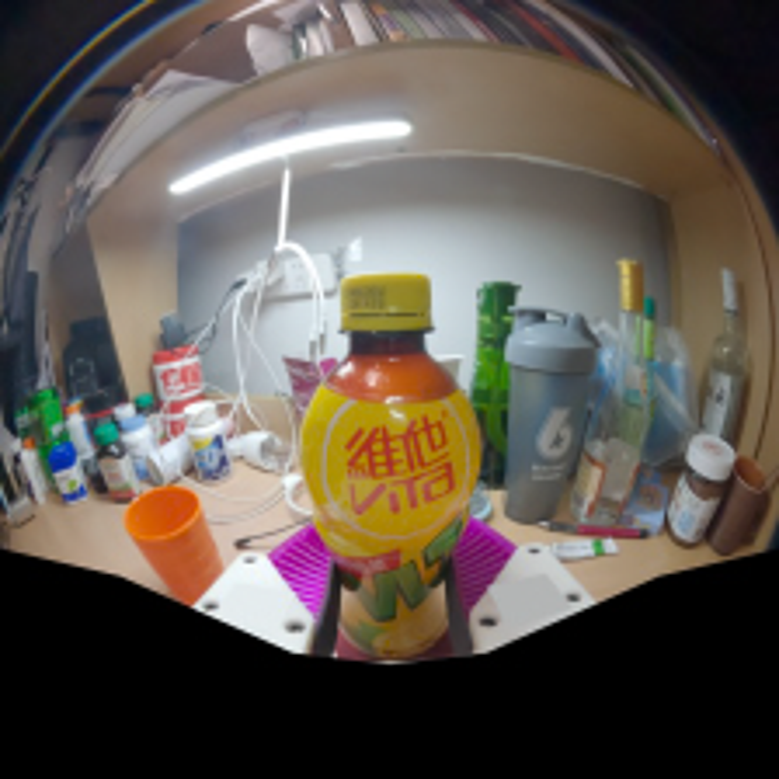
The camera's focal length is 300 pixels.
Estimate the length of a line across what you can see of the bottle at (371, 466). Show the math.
Physical size ≈ 4.7 cm
Edge pixels: (304, 466), (478, 466)
Size in pixels = 478 − 304 = 174 px
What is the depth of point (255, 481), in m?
0.39
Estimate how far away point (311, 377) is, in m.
0.37
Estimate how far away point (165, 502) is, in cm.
19.2
